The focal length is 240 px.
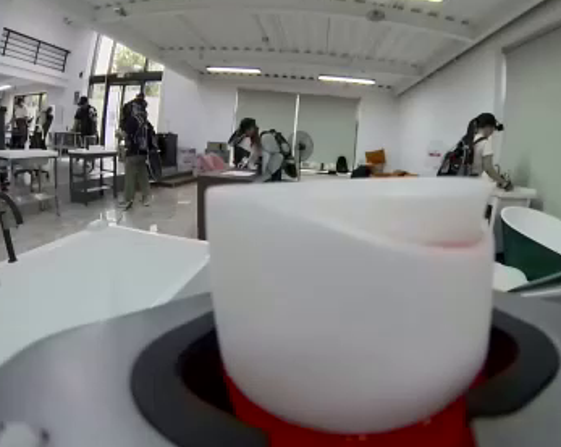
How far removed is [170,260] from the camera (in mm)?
1178

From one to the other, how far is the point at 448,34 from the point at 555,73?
1.399m

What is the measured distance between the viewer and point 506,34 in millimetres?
1417

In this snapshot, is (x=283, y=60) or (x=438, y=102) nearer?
(x=438, y=102)

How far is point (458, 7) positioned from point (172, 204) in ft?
15.585

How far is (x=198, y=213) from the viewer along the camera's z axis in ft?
6.695

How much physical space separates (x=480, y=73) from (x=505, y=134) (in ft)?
3.158

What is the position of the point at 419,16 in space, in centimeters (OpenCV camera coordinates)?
(152.9, -240.3, 187.0)

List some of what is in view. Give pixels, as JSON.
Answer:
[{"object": "bottle", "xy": [356, 304]}]

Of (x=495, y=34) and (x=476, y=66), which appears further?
(x=476, y=66)

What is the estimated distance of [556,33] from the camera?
0.838 meters

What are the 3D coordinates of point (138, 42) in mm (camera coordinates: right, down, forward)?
(-2783, -3020, 3540)

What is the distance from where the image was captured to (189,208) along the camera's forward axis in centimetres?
368.1

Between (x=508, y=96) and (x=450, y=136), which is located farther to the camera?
(x=450, y=136)

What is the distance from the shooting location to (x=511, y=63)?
1568 mm

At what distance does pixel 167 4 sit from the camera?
2312mm

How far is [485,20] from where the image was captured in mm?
1522

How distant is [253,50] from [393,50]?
271.6 centimetres
